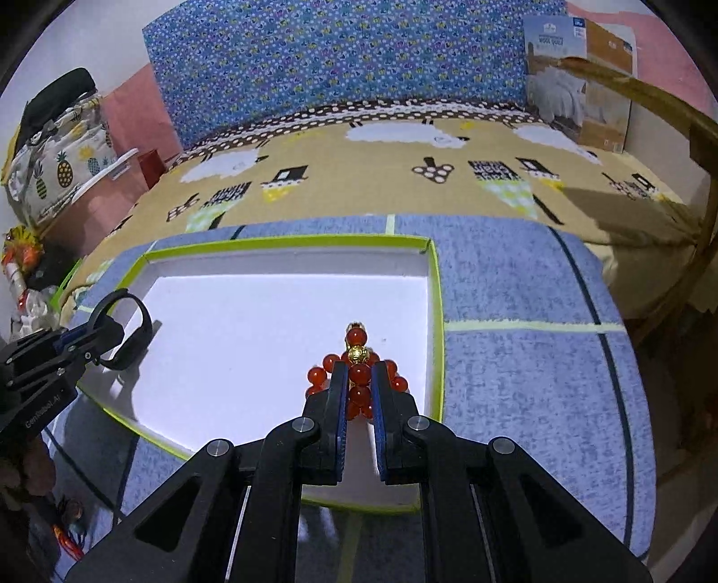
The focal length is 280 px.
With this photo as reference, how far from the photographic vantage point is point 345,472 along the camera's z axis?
114mm

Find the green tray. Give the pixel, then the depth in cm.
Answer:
[437, 287], 14.3 cm

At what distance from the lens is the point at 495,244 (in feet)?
0.66

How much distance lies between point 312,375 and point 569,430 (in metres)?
0.14

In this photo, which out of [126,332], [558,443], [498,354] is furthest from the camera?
[126,332]

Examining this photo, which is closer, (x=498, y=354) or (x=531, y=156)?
(x=498, y=354)

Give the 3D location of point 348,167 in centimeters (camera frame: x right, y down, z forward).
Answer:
(-1.6, -27.1, 51.6)

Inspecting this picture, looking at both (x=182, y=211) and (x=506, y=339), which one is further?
(x=182, y=211)

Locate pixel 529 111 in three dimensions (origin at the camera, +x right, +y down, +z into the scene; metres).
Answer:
(0.756, -0.831, 0.818)

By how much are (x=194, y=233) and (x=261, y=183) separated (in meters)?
0.29

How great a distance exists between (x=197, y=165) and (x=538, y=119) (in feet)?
4.34

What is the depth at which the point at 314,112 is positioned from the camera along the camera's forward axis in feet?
3.09

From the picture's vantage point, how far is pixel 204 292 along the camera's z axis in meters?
0.21

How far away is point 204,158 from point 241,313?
3.140ft

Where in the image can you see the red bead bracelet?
(356, 359)

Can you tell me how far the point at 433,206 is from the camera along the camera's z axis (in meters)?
0.37

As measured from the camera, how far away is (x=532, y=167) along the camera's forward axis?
459 mm

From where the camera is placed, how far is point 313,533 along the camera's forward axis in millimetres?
94

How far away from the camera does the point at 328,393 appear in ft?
0.29
